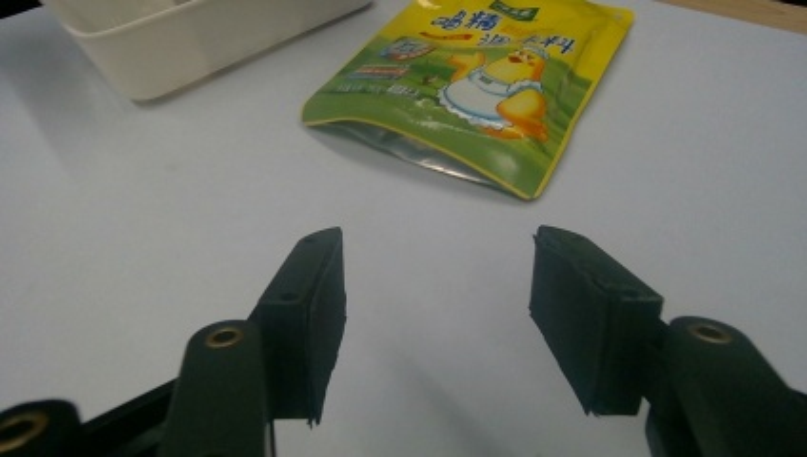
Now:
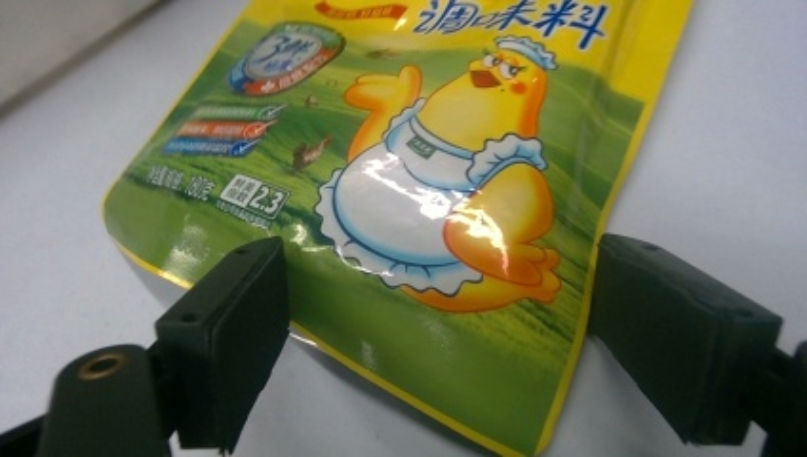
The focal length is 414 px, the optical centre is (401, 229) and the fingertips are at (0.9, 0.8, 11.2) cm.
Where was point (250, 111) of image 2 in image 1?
[395, 65]
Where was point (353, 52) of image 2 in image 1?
[445, 48]
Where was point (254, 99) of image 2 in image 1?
[396, 61]
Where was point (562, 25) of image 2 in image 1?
[553, 44]
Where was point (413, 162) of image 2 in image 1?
[482, 85]
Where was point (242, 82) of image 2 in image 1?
[387, 55]
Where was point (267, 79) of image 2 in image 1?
[402, 54]
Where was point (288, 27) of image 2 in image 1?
[408, 38]
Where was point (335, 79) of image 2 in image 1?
[441, 55]
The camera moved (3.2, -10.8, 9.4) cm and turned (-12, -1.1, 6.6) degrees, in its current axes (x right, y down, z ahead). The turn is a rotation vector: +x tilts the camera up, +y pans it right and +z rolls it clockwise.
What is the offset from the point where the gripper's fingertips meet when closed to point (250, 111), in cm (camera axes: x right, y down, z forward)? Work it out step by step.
Same point in image 1: (395, 65)
Lens distortion: small
Without the rotation = (395, 65) rotated by (12, 1.1, -6.6) degrees = (376, -44)
Parallax in y = -44 - 111 = -155 px
Pixels from centre = -44 - 229 = -273 px
Depth = (focal length * move down - pixels from centre * move ahead) / parallax = (414 * (-10.8) - (-273) * 9.4) / (-155) = (-4471.2 - (-2566.2)) / (-155) = -1905 / (-155) = 12.3 cm
Right of the camera = (x - centre x) * depth / focal length = (250 - 401) * 12.3 / 414 = -4.5 cm
Down from the camera = (y - centre y) * depth / focal length = (111 - 229) * 12.3 / 414 = -3.5 cm
From the fingertips = (right, down, depth) - fingertips = (-4.5, -3.5, 12.3) - (0.9, 0.8, 11.2) = (-5.4, -4.3, 1.1) cm
Between the fingers? no
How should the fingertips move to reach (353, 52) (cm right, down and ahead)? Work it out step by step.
Same point in image 1: (445, 48)
Lens distortion: small
Without the rotation = (445, 48) rotated by (12, 1.1, -6.6) degrees = (430, -73)
Parallax in y = -73 - 52 = -125 px
Pixels from centre = -73 - 229 = -302 px
Depth = (focal length * move down - pixels from centre * move ahead) / parallax = (414 * (-10.8) - (-302) * 9.4) / (-125) = (-4471.2 - (-2838.8)) / (-125) = -1632.4 / (-125) = 13.1 cm
Right of the camera = (x - centre x) * depth / focal length = (353 - 401) * 13.1 / 414 = -1.5 cm
Down from the camera = (y - centre y) * depth / focal length = (52 - 229) * 13.1 / 414 = -5.6 cm
From the fingertips = (right, down, depth) - fingertips = (-1.5, -5.6, 13.1) - (0.9, 0.8, 11.2) = (-2.4, -6.4, 1.9) cm
Between the fingers? no
